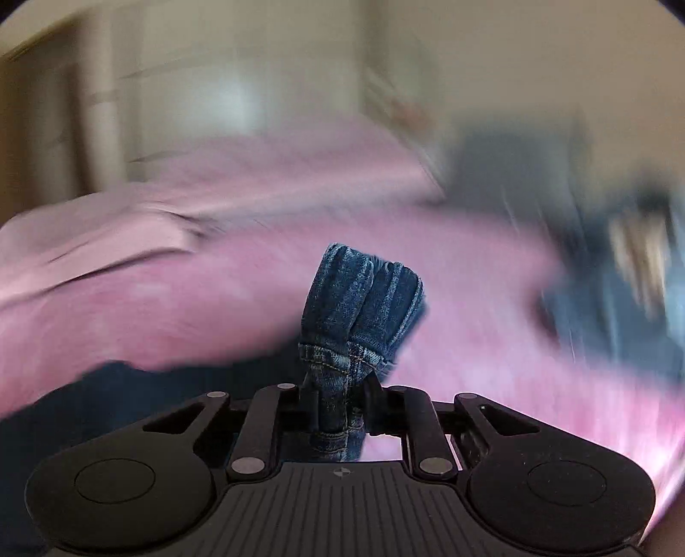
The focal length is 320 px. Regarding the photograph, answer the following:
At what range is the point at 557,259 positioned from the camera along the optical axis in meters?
0.526

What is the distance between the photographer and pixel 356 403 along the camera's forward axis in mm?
108

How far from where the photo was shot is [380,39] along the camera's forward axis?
1753 mm

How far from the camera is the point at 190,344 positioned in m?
0.373

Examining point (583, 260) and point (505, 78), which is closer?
point (583, 260)

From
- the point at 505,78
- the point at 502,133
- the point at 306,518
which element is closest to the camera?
the point at 306,518

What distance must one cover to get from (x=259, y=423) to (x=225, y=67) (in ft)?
7.428

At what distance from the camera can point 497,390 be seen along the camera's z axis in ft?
0.838

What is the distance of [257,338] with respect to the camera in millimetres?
382

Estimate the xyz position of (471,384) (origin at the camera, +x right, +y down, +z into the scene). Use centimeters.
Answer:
(12.0, 9.7, 27.0)

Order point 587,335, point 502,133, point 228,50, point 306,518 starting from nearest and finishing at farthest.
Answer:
point 306,518 → point 587,335 → point 502,133 → point 228,50

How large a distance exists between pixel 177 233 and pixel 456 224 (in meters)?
0.651

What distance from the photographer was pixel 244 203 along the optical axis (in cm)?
70.1

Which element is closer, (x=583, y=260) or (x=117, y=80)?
(x=583, y=260)

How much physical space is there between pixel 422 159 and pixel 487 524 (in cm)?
86.4

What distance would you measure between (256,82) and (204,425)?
2221mm

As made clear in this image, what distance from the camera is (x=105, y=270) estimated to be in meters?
0.618

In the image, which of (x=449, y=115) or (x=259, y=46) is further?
(x=259, y=46)

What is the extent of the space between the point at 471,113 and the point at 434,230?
851mm

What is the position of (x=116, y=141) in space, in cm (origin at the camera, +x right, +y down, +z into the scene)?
(-148.9, -93.9, 160.0)

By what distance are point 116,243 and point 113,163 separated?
5.420 feet

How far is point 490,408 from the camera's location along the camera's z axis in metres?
0.079

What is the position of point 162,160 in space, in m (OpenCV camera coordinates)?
(-1.189, -0.806, 1.799)
